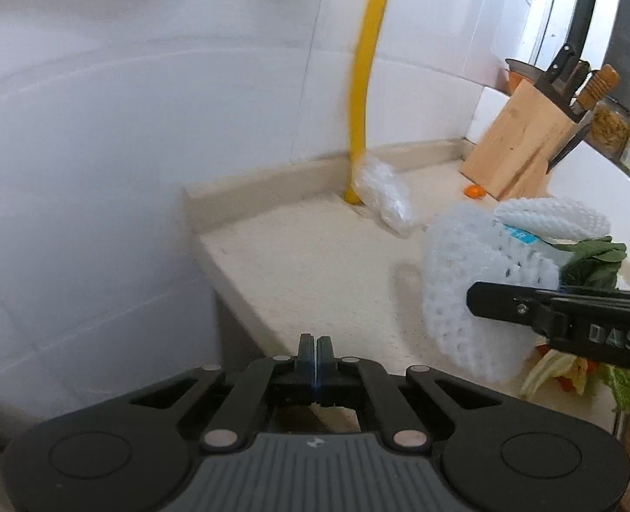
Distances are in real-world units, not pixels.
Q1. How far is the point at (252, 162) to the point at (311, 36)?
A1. approx. 13.5 cm

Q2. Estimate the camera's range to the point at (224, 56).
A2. approx. 21.0 cm

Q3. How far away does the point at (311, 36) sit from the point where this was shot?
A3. approx. 24.5 cm

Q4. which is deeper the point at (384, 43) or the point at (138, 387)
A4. the point at (138, 387)

